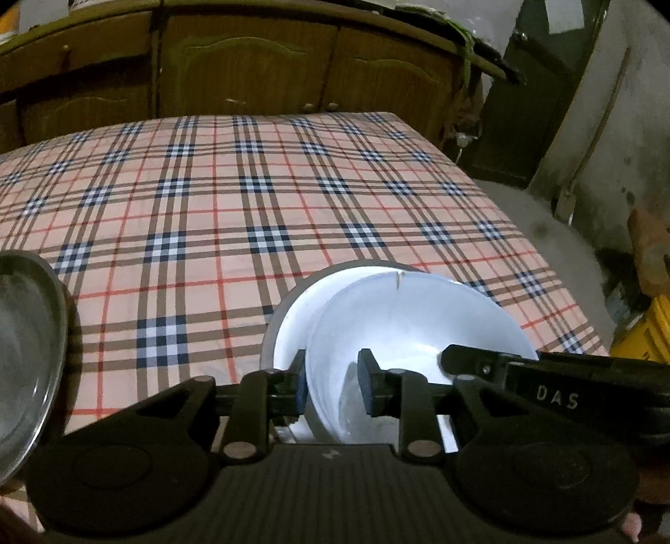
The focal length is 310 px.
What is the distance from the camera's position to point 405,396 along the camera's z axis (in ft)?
0.280

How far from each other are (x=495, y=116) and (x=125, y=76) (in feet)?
5.624

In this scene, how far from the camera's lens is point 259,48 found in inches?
19.89

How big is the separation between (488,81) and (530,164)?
87.6cm

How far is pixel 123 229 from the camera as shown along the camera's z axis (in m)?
0.257

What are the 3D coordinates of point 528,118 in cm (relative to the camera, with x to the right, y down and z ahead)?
(119.8, -102.5, 143.6)

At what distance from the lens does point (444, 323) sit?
18.8 centimetres

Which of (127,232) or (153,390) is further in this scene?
(127,232)

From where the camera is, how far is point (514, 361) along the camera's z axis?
135 millimetres

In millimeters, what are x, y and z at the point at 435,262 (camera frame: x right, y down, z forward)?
(112, -25, 328)

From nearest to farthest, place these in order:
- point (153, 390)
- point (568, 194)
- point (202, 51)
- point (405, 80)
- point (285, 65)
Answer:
point (153, 390) → point (202, 51) → point (285, 65) → point (405, 80) → point (568, 194)

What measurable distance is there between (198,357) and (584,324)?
1.449ft

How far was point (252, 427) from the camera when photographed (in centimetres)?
6.9

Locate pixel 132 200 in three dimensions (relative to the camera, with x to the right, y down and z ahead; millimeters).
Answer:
(-222, -95, 286)

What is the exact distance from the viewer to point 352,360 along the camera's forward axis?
0.175 m

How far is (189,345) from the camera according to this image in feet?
0.657

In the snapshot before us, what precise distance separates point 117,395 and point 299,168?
34.7 cm

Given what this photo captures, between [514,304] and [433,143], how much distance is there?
67.4 cm

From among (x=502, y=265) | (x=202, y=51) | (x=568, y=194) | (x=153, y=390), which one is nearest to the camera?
(x=153, y=390)

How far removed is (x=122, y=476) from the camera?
0.043m

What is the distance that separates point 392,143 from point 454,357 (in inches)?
19.05

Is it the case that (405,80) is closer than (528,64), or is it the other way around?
(405,80)
